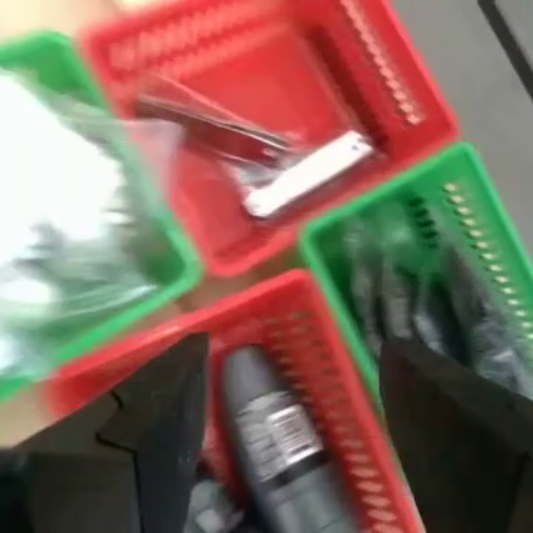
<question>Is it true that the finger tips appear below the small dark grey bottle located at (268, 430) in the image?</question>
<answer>no</answer>
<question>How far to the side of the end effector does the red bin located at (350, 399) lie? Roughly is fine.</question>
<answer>right 3 cm</answer>
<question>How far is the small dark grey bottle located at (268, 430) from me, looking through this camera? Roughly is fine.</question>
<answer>about 21 cm</answer>
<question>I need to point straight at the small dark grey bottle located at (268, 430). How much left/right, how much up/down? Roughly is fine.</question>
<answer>left 0 cm; down 9 cm</answer>
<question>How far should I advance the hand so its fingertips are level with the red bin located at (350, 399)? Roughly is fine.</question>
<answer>about 8 cm</answer>
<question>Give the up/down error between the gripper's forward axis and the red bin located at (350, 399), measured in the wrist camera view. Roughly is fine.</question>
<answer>down 7 cm</answer>
